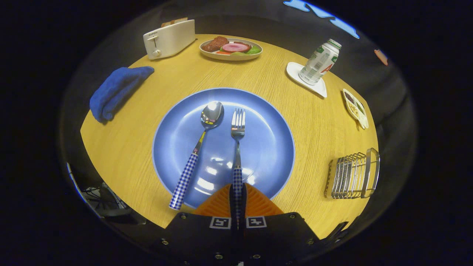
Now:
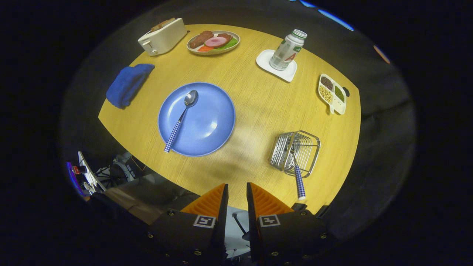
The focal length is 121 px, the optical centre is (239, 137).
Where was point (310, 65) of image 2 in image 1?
[330, 80]
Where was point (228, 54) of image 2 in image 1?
[253, 63]
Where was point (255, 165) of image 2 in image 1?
[312, 203]
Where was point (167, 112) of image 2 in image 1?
[172, 133]
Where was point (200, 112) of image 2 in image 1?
[232, 138]
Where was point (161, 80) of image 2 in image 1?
[162, 87]
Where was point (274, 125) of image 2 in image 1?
[325, 150]
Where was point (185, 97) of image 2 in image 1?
[203, 112]
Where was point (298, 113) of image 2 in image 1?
[340, 133]
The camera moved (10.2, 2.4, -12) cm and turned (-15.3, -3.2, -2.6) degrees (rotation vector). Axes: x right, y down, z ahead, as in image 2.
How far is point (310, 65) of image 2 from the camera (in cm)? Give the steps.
Match in image 1: (330, 80)
Lens distortion: too large to triangulate
Estimated depth ≈ 35.7 cm
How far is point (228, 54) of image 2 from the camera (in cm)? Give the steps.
Match in image 1: (253, 63)
Lens distortion: too large to triangulate
Estimated depth ≈ 32.7 cm
